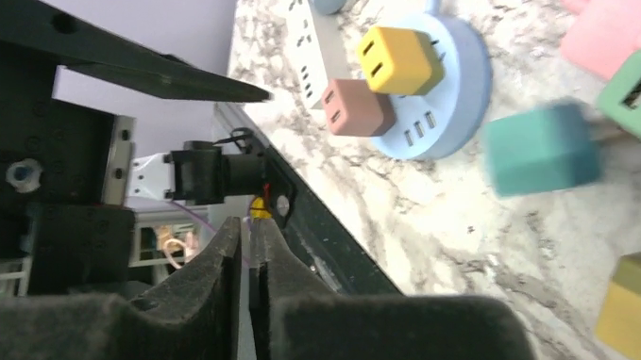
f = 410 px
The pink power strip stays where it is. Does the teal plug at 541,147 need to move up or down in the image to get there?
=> up
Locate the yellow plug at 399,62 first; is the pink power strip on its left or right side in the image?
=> right
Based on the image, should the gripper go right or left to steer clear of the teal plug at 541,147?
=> left
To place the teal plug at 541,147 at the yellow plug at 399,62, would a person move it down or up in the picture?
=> up
